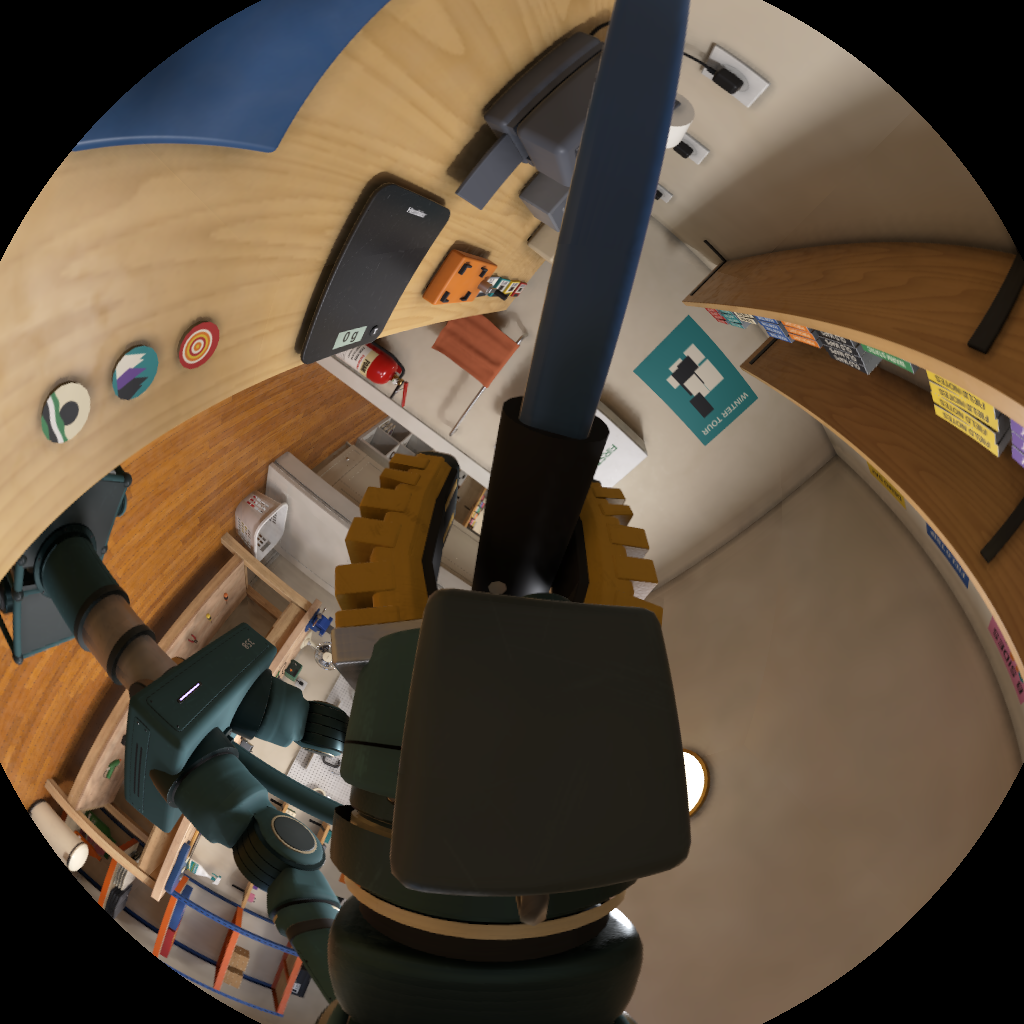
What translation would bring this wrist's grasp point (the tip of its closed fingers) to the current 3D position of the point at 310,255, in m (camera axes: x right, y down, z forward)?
(-0.178, -0.231, 0.080)

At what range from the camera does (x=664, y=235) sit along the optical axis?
0.902m

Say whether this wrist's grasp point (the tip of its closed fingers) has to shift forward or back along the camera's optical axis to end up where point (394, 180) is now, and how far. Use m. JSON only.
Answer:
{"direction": "forward", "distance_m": 0.077}

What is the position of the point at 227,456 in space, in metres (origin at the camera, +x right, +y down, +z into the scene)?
(-1.559, -0.304, 1.414)

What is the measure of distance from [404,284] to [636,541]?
45.6cm

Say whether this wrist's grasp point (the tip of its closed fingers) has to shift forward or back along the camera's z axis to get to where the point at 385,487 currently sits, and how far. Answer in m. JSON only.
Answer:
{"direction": "back", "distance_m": 0.019}

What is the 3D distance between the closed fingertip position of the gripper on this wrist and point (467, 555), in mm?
3256

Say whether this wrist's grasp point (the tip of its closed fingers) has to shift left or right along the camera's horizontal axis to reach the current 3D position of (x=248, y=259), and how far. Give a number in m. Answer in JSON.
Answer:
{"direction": "left", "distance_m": 0.194}

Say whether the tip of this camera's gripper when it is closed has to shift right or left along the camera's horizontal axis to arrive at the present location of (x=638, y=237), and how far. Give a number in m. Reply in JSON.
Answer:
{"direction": "right", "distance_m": 0.029}

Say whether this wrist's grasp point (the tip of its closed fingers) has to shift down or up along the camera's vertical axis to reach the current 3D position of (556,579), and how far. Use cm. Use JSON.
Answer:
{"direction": "down", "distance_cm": 2.4}

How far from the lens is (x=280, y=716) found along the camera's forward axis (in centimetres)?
46.6

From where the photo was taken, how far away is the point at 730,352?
3.590 feet

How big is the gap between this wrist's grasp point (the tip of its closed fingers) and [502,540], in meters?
0.030

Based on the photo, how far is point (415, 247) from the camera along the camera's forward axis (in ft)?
1.055

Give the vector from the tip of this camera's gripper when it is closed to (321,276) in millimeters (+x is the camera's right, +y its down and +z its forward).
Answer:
(-186, -234, 117)

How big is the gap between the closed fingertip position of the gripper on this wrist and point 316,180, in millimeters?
290

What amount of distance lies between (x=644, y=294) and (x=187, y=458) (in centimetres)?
210.3

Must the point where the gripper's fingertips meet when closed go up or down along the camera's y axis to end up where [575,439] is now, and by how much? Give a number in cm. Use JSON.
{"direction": "up", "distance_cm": 1.8}

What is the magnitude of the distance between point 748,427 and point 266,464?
9.210 ft

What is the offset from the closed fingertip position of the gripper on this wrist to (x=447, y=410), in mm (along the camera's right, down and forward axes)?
(-299, -476, 1413)
